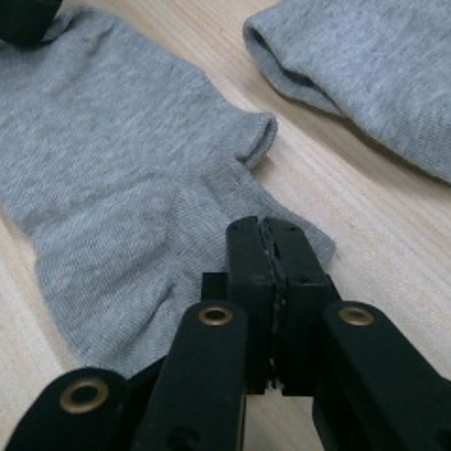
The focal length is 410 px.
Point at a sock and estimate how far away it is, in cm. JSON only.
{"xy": [113, 149], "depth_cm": 13.3}
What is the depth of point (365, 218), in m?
0.121
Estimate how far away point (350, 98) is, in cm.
12.3
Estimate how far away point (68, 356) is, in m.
0.104
